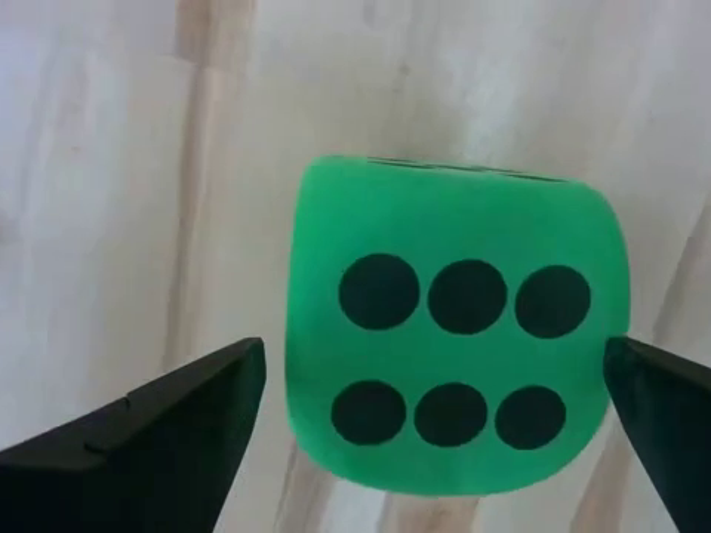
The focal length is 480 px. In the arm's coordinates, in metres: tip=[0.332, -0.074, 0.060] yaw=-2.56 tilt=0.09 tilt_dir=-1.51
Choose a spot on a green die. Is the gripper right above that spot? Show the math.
Green die: pixel (458, 279)
Going straight down, the gripper lands at: (439, 354)
Gap right in the picture ~ 0.003 m
Gap up in the picture ~ 0.019 m
Picture right, in the arm's axes = (cos(yaw), sin(yaw)) = (cos(-2.56), sin(-2.56)) = (-0.836, -0.549)
Picture up, in the arm's axes = (-sin(yaw), cos(yaw)) = (0.549, -0.836)
Move = gap right * picture right + gap up * picture up = 0.003 * (-0.836, -0.549) + 0.019 * (0.549, -0.836) = (0.008, -0.018) m
Target = tip + move = (0.332, -0.074) + (0.008, -0.018) = (0.340, -0.092) m
Distance to move = sqrt(0.008**2 + (-0.018)**2) = 0.01970 m
Lined up (within 0.02 m)? 0.01970 < 0.02, so yes
